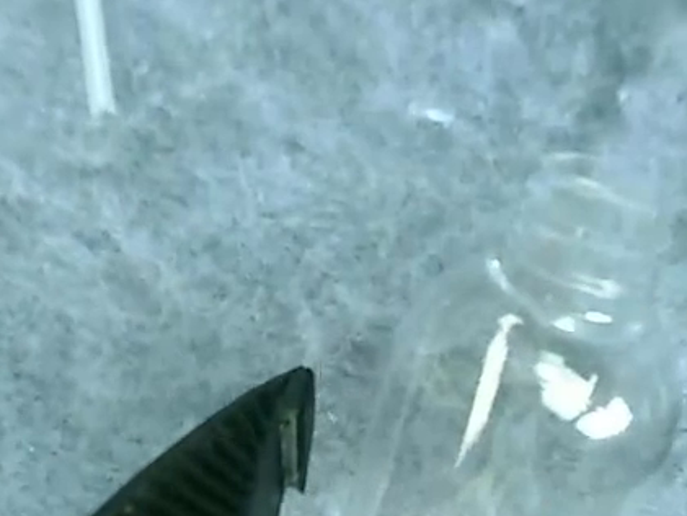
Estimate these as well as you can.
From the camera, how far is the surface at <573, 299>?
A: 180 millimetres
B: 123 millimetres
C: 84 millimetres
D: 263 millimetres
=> B: 123 millimetres
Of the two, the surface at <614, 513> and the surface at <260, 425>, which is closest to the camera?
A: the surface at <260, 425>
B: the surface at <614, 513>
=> A: the surface at <260, 425>
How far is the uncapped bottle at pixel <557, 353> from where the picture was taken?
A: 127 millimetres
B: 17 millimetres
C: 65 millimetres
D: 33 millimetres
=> A: 127 millimetres
